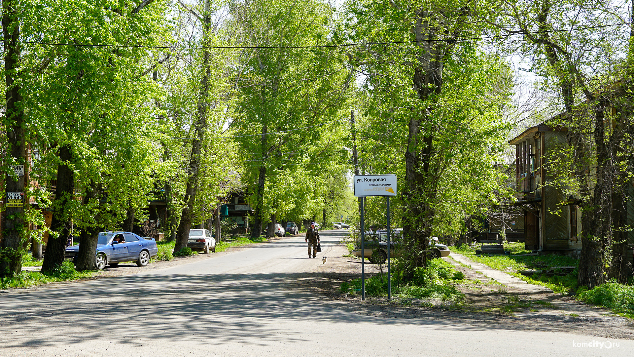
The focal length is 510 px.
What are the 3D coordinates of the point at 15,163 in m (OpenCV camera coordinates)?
(-8.85, -0.45, 15.00)

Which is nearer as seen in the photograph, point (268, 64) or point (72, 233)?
point (72, 233)

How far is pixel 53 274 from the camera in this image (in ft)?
55.3

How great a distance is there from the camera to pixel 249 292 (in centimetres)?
1327

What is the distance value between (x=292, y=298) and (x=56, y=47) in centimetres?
1035

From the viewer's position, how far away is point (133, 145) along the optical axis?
16.5 metres

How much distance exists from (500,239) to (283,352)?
31234 mm

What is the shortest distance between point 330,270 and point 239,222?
51.6m

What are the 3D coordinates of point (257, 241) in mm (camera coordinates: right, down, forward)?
(-5437, 5706, 46375)

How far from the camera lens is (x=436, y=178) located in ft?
45.7

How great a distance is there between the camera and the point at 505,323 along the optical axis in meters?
9.47

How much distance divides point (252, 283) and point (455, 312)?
22.2 ft

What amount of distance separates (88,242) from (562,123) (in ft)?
52.9

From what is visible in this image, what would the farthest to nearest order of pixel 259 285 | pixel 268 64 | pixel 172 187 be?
pixel 268 64 → pixel 172 187 → pixel 259 285

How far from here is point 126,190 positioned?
18922 millimetres

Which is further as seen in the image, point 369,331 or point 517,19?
point 517,19

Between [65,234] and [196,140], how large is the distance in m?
11.1

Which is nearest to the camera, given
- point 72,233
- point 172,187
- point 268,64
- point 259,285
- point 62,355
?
point 62,355

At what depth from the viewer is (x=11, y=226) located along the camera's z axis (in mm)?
15344

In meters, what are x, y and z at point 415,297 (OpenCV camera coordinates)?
(2.38, 2.86, 12.34)

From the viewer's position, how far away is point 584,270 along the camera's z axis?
12.8 metres

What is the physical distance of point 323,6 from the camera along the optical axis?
123 ft
